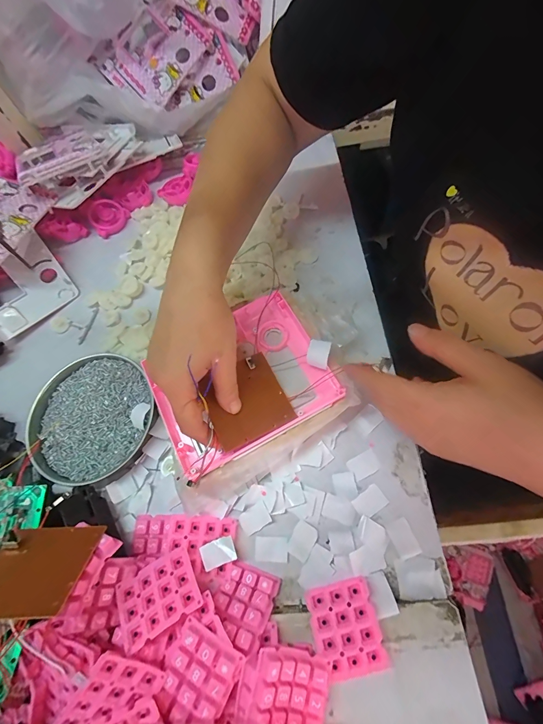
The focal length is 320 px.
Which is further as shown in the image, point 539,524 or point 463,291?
point 539,524

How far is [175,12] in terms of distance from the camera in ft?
1.470

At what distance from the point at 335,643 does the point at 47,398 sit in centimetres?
36.2

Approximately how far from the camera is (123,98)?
44.4 cm

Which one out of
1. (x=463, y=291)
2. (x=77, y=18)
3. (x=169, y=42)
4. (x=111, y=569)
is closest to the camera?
(x=463, y=291)

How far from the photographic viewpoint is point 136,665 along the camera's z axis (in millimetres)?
222

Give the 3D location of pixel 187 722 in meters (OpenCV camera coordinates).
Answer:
(-0.057, 0.246, 0.218)

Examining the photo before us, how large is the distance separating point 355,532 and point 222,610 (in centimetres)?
12.8

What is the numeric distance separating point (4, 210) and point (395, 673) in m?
0.628

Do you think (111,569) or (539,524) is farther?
(539,524)

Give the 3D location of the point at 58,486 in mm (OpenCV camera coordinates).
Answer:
(-214, 125, 321)

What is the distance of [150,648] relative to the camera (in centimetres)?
23.6

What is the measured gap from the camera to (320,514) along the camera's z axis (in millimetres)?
296

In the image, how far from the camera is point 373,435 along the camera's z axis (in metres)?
0.317

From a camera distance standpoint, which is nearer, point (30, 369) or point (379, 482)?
point (379, 482)

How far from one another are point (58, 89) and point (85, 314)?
1.071 ft

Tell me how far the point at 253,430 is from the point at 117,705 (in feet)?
0.673

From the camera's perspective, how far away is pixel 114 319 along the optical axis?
403 millimetres

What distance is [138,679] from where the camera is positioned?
22.0 cm

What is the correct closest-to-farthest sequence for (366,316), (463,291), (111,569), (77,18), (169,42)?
(463,291) → (111,569) → (366,316) → (77,18) → (169,42)

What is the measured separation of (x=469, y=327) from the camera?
23.4cm

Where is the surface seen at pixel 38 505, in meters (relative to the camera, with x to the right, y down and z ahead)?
(-0.209, 0.129, 0.287)

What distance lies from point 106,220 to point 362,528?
1.650 feet
